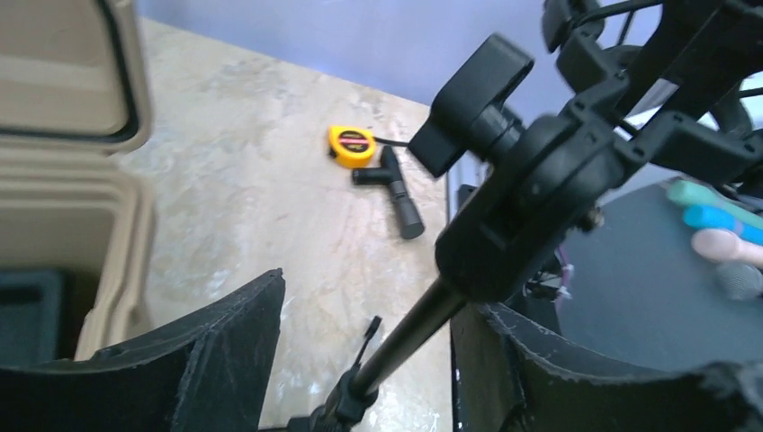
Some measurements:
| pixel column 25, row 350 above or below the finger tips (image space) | below |
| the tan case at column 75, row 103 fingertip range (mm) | 160 |
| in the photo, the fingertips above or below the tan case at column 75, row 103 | below |
